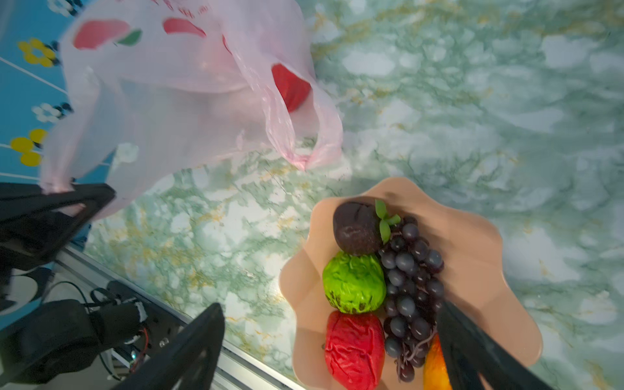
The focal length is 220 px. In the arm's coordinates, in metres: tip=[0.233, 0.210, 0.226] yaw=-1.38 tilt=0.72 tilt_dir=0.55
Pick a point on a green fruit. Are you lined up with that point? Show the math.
Green fruit: at (353, 283)
Spot straight below the gripper: (368, 266)
Gap right in the image ≈ -0.013 m
Gap up in the image ≈ -0.014 m
Image right, in the arm's axes = (cos(yaw), sin(yaw)) = (cos(-1.38), sin(-1.38)) = (0.190, -0.982)
Image up, in the arm's axes = (-sin(yaw), cos(yaw)) = (0.982, 0.190)
Move = gap right × image right + gap up × image up = -0.013 × (0.190, -0.982) + (-0.014) × (0.982, 0.190) = (-0.016, 0.010) m
Goal = tip + move = (0.233, 0.210) + (-0.016, 0.010) = (0.217, 0.220) m
Distance to move = √((-0.016)² + 0.010²) = 0.019 m
Lined up (within 0.02 m)? 0.019 < 0.02, so yes
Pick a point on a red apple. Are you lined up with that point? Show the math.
Red apple: at (354, 348)
Spot straight below the gripper: (368, 266)
Gap right in the image ≈ -0.014 m
Gap up in the image ≈ -0.070 m
Image right, in the arm's axes = (cos(yaw), sin(yaw)) = (cos(-1.38), sin(-1.38)) = (0.190, -0.982)
Image up, in the arm's axes = (-sin(yaw), cos(yaw)) = (0.982, 0.190)
Move = gap right × image right + gap up × image up = -0.014 × (0.190, -0.982) + (-0.070) × (0.982, 0.190) = (-0.071, 0.000) m
Goal = tip + move = (0.233, 0.210) + (-0.071, 0.000) = (0.162, 0.210) m
Distance to move = √((-0.071)² + 0.000²) = 0.071 m
Lined up (within 0.02 m)? 0.071 ≥ 0.02, so no
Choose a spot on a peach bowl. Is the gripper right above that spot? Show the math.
Peach bowl: at (473, 236)
Spot straight below the gripper: (368, 266)
Gap right in the image ≈ 0.105 m
Gap up in the image ≈ 0.031 m
Image right, in the arm's axes = (cos(yaw), sin(yaw)) = (cos(-1.38), sin(-1.38)) = (0.190, -0.982)
Image up, in the arm's axes = (-sin(yaw), cos(yaw)) = (0.982, 0.190)
Move = gap right × image right + gap up × image up = 0.105 × (0.190, -0.982) + 0.031 × (0.982, 0.190) = (0.050, -0.097) m
Goal = tip + move = (0.233, 0.210) + (0.050, -0.097) = (0.283, 0.113) m
Distance to move = √(0.050² + (-0.097)²) = 0.109 m
Lined up (within 0.02 m)? 0.109 ≥ 0.02, so no
